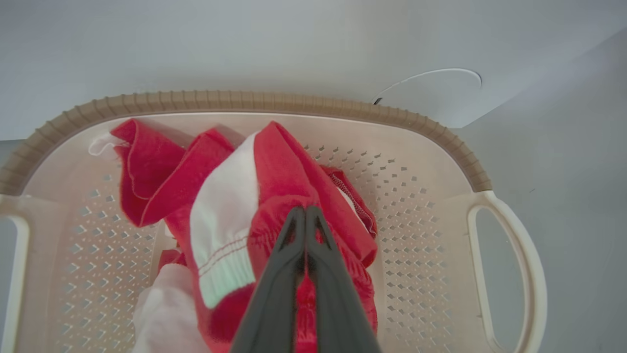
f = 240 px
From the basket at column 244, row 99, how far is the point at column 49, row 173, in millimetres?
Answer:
About 133 millimetres apart.
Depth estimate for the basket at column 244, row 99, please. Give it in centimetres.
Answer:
About 17.0 centimetres.
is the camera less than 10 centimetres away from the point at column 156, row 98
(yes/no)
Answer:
no
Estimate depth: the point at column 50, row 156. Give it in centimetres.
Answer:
That's 13.9 centimetres.
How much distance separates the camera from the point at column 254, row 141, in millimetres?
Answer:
It's 147 millimetres away.
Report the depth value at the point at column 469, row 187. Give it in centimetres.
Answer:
Its depth is about 17.4 centimetres.
